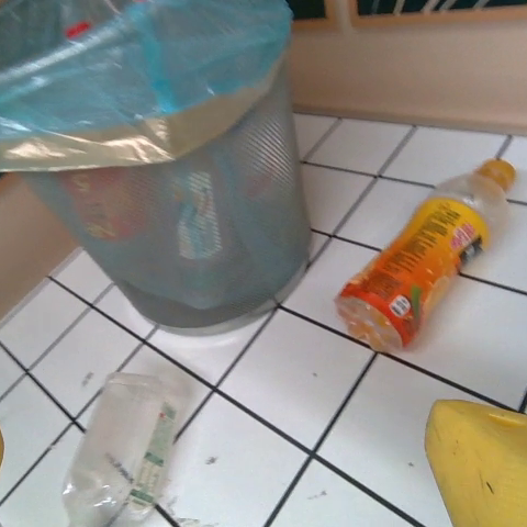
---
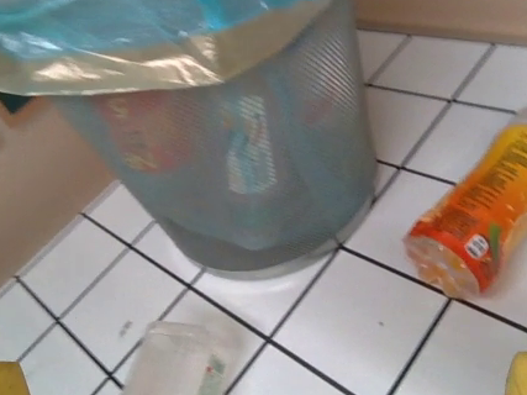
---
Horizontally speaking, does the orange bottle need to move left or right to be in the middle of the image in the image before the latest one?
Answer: Left.
